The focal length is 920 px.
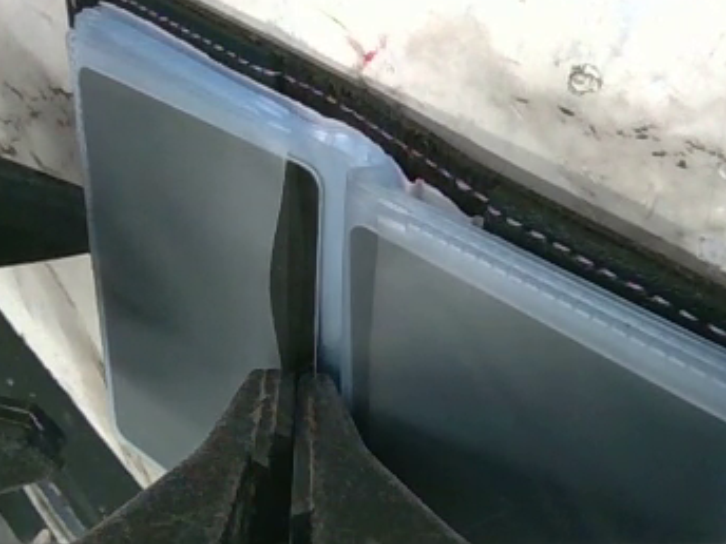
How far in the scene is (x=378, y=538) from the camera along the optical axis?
0.08 m

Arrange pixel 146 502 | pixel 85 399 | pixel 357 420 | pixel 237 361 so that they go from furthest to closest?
1. pixel 85 399
2. pixel 237 361
3. pixel 357 420
4. pixel 146 502

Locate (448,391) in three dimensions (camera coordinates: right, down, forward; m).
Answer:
(0.010, 0.015, 0.113)

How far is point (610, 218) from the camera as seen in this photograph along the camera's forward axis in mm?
100

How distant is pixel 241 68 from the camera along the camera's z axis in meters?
0.13

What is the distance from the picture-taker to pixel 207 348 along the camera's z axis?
0.521ft

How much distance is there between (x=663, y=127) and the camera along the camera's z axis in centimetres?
9.2

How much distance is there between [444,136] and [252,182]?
3.1 cm

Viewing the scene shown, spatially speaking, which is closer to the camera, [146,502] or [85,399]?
[146,502]

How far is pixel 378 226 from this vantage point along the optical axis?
112 mm

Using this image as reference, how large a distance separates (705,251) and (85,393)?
0.19 m

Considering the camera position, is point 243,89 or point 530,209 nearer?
point 530,209

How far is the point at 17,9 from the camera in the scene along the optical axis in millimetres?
194

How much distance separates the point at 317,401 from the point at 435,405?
18mm

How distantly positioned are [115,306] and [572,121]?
0.11 metres

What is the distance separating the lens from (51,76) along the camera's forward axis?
7.59 inches

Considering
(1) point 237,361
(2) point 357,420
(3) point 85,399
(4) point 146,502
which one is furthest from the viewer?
(3) point 85,399

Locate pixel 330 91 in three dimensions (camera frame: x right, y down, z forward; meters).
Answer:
(-0.004, -0.024, 0.123)

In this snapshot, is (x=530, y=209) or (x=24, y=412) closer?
(x=530, y=209)

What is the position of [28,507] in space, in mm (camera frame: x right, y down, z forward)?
(-122, 85, 327)

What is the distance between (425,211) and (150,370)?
9.0 centimetres

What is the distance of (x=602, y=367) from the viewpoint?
0.307 feet

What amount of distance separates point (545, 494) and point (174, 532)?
0.150 feet
